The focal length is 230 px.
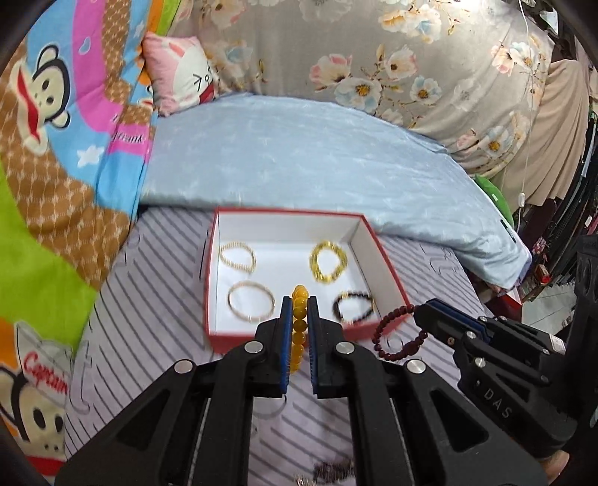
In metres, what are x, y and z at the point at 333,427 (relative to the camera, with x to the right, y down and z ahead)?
(0.038, 0.200, 0.187)

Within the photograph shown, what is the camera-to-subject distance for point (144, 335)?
0.692 ft

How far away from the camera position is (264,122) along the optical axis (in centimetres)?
67.2

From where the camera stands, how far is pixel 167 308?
0.245 m

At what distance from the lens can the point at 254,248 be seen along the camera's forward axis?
0.346 metres

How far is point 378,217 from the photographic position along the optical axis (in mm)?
414

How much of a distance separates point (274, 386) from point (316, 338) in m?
0.026

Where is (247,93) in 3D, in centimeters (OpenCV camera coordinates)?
(-23.7, -68.7, 87.5)

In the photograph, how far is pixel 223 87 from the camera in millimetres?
848

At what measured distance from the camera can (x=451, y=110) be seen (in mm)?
828

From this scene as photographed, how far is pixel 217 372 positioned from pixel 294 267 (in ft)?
0.899

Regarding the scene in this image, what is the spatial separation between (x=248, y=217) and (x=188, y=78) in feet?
2.304

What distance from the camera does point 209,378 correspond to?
2.54 inches

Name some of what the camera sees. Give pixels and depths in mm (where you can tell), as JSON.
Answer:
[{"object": "thin gold bangle", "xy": [251, 301]}, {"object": "yellow bead bracelet", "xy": [299, 329]}, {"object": "dark red bead bracelet", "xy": [392, 333]}, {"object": "light blue quilt", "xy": [299, 150], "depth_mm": 555}, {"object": "chunky yellow bracelet", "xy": [329, 262]}, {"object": "pearl bracelet", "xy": [237, 256]}]

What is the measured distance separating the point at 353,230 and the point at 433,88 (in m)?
1.003

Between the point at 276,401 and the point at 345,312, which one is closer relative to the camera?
the point at 276,401

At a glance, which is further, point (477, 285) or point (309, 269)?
point (477, 285)

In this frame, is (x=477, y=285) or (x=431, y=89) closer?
(x=477, y=285)
